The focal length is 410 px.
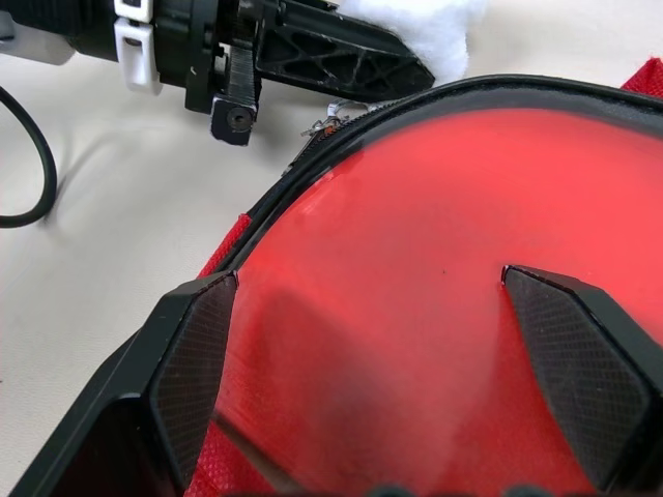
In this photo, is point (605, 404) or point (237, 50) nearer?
point (605, 404)

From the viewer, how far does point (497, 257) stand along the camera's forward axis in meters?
0.109

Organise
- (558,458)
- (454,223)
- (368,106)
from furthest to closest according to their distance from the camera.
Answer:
1. (368,106)
2. (454,223)
3. (558,458)

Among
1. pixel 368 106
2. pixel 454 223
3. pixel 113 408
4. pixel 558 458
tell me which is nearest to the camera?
pixel 113 408

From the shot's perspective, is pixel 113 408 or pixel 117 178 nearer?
pixel 113 408

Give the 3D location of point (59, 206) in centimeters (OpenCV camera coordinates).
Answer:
(-11.9, -1.9, 18.1)

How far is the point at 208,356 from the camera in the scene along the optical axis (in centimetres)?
8.1

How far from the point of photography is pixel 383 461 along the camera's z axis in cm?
8.8

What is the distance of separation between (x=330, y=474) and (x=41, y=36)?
174 mm

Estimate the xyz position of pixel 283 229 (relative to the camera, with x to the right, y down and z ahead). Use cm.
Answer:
(-1.2, -0.6, 12.0)

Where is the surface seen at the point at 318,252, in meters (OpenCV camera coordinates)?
(-0.002, 0.001, 0.116)

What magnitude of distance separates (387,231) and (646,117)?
0.318 ft

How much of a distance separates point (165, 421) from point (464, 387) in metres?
0.065

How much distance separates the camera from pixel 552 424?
0.086m

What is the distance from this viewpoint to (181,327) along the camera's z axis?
6.9 cm

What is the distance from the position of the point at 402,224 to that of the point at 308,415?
5.8 centimetres

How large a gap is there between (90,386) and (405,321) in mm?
70

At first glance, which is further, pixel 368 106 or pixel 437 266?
pixel 368 106

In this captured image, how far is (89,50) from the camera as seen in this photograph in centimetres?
15.2

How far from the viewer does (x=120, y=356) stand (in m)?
0.064

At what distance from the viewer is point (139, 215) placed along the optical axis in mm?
169

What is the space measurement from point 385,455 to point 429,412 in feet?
0.044

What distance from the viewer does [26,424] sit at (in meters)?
0.128
